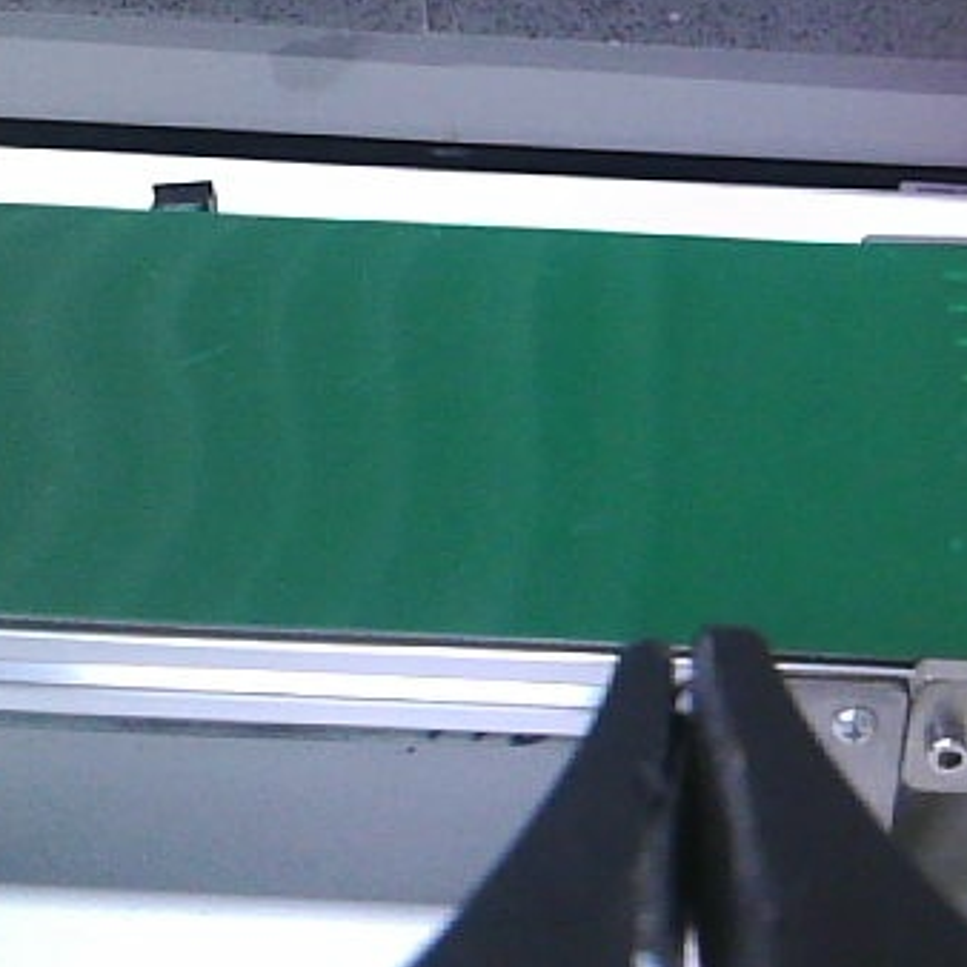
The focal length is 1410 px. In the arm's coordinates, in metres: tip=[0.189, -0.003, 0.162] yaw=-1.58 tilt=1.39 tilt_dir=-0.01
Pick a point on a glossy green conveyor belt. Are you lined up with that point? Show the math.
Glossy green conveyor belt: pixel (885, 450)
Where the gripper would land if it went straight down: below the image
Error right in the image: about 0.037 m
Error up in the image: about 0.156 m
Image right, in the arm's axes = (cos(yaw), sin(yaw)) = (cos(-1.58), sin(-1.58)) = (-0.009, -1.000)
Image up, in the arm's axes = (-sin(yaw), cos(yaw)) = (1.000, -0.009)
Move = error right * image right + error up * image up = 0.037 * (-0.009, -1.000) + 0.156 * (1.000, -0.009) = (0.156, -0.038) m
New position = tip + move = (0.189, -0.003) + (0.156, -0.038) = (0.345, -0.041) m
Length of the move = sqrt(0.156^2 + (-0.038)^2) = 0.161 m
Lined up (within 0.02 m)? 0.161 >= 0.02, so no
